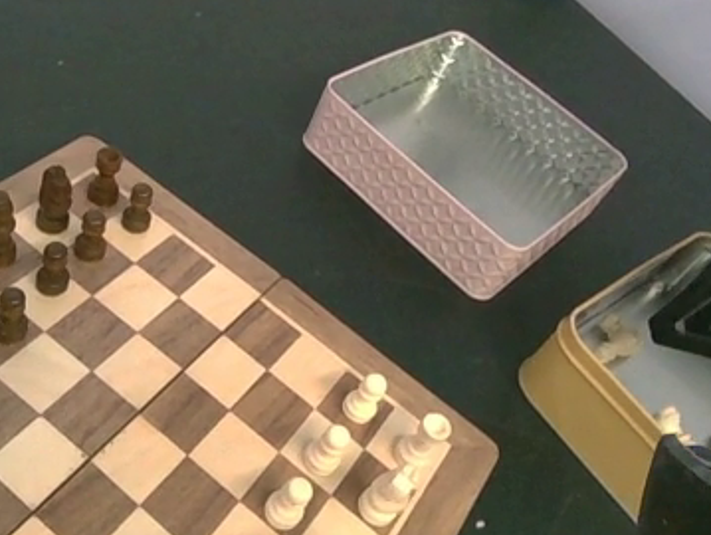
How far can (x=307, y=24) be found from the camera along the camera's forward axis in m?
0.641

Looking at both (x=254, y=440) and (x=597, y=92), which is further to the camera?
(x=597, y=92)

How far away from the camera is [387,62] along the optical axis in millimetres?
560

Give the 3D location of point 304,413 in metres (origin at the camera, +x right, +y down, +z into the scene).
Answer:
(-0.025, 0.069, 0.373)

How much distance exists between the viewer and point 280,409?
1.213 ft

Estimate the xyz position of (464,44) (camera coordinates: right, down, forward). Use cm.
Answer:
(8.5, -17.5, 61.0)

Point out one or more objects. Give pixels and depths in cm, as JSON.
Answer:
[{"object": "gold tin", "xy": [579, 391], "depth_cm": 43.3}, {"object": "pink tin lid", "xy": [480, 151], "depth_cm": 60.6}, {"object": "board", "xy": [123, 450], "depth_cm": 32.7}]

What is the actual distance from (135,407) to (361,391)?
0.340 feet

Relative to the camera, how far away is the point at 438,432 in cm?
36.0

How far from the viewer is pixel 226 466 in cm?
34.2

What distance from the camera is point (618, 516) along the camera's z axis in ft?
1.428

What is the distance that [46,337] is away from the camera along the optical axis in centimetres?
34.6

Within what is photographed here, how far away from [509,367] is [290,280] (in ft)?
0.461

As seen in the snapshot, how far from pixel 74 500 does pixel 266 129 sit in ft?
0.977

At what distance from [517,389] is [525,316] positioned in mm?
60

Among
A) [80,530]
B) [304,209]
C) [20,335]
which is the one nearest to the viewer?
[80,530]

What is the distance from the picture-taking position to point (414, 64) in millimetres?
597

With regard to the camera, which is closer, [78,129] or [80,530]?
[80,530]
